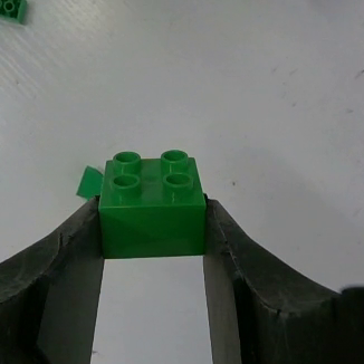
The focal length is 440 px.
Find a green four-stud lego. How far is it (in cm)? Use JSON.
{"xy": [152, 205], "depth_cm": 12.9}
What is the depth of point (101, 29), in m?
0.295
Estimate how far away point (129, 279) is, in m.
0.312
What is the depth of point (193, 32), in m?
0.302
